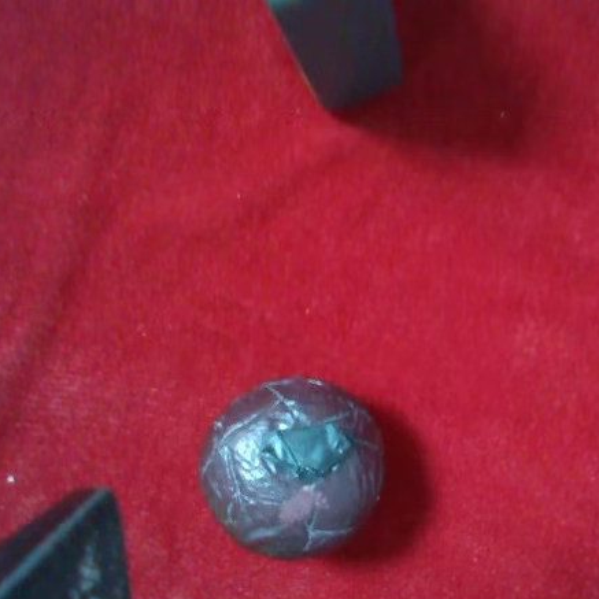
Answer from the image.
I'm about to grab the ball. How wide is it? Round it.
6 centimetres
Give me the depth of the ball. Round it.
25 centimetres
